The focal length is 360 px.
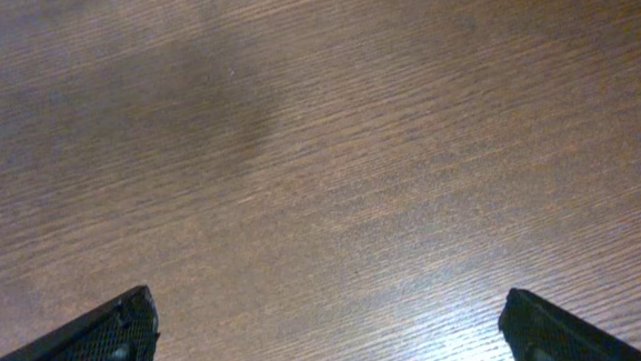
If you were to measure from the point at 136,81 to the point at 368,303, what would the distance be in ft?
0.634

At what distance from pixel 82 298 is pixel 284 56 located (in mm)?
185

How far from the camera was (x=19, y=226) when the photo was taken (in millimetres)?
210

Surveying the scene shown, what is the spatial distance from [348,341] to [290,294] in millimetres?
44

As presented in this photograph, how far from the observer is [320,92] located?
22.2cm

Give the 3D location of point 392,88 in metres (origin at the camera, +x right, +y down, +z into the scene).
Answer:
(0.046, -0.058, 0.224)

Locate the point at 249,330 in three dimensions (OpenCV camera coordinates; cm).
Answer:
(-4.1, 8.7, 21.1)

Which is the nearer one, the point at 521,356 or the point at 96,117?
the point at 521,356

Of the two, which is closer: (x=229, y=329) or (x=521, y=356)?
(x=521, y=356)

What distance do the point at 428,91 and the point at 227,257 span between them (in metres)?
0.159

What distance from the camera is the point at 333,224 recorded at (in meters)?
0.217

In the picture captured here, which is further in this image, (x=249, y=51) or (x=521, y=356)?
(x=249, y=51)

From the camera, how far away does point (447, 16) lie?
23.0 centimetres

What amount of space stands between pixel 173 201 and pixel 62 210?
2.51 inches

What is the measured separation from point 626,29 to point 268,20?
0.238 m

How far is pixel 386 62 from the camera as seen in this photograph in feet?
0.740

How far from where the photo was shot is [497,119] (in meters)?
0.226

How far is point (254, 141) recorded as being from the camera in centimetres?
21.9

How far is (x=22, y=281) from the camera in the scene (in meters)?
0.208

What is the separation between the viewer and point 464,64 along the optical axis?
0.227 m

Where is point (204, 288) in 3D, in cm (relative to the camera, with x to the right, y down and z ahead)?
(-6.7, 6.3, 21.2)
